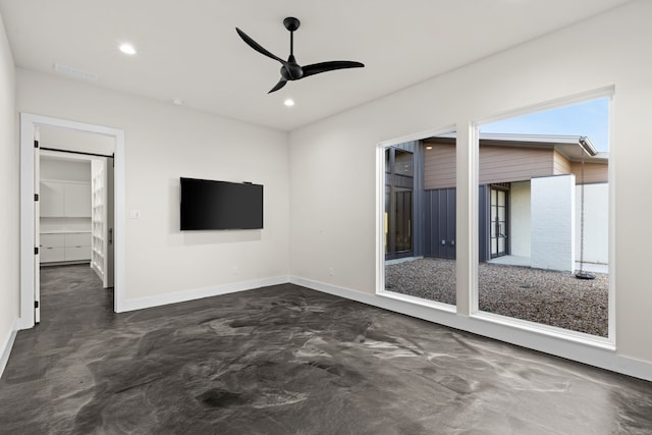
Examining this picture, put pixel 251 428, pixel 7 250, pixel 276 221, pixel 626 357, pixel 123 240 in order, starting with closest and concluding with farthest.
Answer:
1. pixel 251 428
2. pixel 626 357
3. pixel 7 250
4. pixel 123 240
5. pixel 276 221

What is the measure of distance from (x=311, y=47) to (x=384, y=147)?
1860 mm

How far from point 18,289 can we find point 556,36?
6.20m

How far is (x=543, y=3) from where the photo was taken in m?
2.56

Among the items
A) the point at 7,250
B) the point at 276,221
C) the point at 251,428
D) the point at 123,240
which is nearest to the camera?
the point at 251,428

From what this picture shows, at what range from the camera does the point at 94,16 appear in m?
2.73

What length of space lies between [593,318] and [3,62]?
20.3ft

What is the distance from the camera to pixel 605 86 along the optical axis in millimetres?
2668

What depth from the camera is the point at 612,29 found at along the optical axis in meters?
2.62

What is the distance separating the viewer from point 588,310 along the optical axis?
3.51m

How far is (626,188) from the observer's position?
2.57m

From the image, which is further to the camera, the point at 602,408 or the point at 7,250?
the point at 7,250

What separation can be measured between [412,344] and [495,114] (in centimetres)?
255

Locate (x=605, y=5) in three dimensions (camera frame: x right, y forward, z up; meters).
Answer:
(2.29, 2.58, 1.74)

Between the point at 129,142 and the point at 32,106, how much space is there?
1.03m

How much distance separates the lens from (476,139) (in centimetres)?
354

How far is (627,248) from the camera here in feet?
8.38

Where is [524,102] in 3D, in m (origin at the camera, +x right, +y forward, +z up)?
(1.97, 3.12, 1.14)

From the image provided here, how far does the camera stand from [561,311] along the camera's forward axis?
11.7 feet

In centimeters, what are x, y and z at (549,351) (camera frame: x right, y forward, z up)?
(206, 290, -124)

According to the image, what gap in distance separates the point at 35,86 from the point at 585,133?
6174mm

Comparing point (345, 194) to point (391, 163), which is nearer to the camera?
point (345, 194)

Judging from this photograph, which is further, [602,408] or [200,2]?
[200,2]
